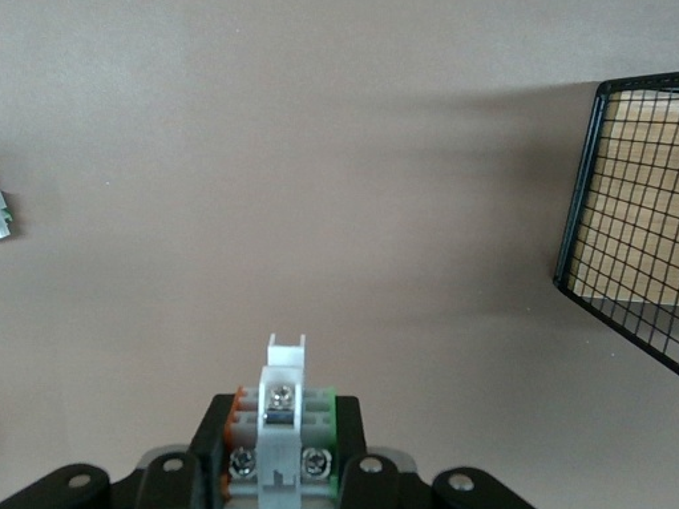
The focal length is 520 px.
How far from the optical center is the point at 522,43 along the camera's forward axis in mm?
365

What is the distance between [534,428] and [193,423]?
11.61 inches

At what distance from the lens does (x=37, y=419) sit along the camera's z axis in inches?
17.08

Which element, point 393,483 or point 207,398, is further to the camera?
point 207,398

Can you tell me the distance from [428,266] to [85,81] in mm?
290

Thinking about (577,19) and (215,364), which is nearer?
(577,19)

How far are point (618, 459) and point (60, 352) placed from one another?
0.490m

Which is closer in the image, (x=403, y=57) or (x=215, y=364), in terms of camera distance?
(x=403, y=57)

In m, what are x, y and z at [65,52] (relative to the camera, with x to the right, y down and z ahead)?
(-0.195, -0.144, 0.355)

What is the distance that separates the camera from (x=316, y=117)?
0.374m

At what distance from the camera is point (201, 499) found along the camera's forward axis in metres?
0.113

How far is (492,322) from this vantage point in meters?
0.423

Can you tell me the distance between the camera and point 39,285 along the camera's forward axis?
401 mm

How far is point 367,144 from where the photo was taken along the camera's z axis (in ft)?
1.249

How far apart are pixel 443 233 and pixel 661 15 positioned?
0.693 feet

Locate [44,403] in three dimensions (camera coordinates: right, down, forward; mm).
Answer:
(-253, 128, 430)

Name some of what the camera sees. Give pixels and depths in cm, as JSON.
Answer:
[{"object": "red button", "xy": [283, 456], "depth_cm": 12.9}]

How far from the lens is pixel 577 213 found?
0.395m
